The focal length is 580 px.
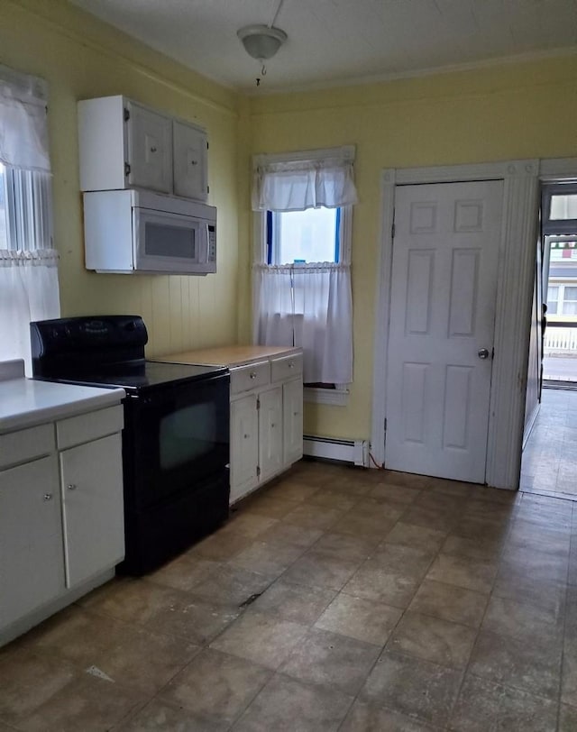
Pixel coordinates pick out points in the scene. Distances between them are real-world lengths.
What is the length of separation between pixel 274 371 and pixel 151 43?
1.99 meters

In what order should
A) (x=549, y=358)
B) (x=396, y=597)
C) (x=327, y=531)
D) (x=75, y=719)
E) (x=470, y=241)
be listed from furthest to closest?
1. (x=549, y=358)
2. (x=470, y=241)
3. (x=327, y=531)
4. (x=396, y=597)
5. (x=75, y=719)

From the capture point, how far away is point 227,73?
3742mm

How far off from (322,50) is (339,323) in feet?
5.49

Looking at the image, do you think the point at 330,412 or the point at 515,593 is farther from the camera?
the point at 330,412

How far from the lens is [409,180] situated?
375 cm

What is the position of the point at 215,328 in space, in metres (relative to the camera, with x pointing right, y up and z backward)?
(-0.51, 0.26, -4.07)

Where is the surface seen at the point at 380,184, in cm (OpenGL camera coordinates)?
(60, 120, -384)

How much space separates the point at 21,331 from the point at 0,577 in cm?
111

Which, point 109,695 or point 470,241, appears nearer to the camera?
point 109,695

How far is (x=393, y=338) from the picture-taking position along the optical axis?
395 centimetres

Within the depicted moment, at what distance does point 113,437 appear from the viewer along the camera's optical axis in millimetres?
2379

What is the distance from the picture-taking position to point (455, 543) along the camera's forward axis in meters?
2.97

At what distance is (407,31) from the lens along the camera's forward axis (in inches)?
120

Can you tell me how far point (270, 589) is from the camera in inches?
98.5

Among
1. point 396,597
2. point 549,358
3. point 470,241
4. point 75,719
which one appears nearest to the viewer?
point 75,719

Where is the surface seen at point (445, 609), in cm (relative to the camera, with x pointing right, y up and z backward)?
(64, -99, -235)

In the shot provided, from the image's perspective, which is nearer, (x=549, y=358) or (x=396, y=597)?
(x=396, y=597)

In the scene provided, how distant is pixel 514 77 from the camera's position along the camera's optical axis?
135 inches

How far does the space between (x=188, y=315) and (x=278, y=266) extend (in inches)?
30.9

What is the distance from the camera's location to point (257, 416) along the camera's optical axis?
344 cm

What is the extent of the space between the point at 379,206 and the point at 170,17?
167 cm

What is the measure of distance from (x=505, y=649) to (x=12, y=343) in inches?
92.3
